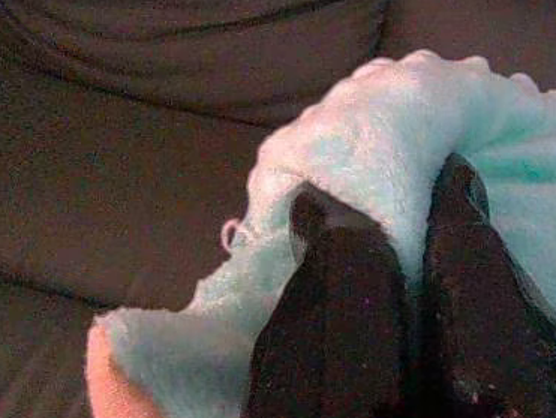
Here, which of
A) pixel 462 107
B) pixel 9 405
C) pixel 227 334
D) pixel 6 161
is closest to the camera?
pixel 227 334

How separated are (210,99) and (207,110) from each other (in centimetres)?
1.3

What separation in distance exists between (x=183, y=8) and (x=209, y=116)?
0.122m

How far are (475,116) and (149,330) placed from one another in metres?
0.072

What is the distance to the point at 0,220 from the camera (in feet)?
1.780

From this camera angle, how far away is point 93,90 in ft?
2.289

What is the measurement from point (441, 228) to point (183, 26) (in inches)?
24.75

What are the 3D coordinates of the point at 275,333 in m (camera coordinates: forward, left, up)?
(0.068, 0.000, -0.013)

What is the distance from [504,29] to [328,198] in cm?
64.5

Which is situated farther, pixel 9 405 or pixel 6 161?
pixel 6 161

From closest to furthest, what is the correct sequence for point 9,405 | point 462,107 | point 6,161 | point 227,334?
point 227,334, point 462,107, point 9,405, point 6,161

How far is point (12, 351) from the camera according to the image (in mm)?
468

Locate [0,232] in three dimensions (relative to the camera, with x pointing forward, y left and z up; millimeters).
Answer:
(535, 229, -18)

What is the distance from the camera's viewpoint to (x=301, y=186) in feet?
0.311

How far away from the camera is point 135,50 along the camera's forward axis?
0.670 metres

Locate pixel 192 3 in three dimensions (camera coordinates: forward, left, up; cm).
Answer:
(65.2, 9.3, 22.3)

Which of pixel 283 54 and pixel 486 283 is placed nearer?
pixel 486 283

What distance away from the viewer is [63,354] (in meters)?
0.472

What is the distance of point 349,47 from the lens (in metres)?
0.684

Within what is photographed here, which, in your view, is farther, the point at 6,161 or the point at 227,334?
the point at 6,161

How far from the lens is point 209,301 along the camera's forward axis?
9.8 cm

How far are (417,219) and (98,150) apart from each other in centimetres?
58.2

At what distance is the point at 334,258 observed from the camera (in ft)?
0.232
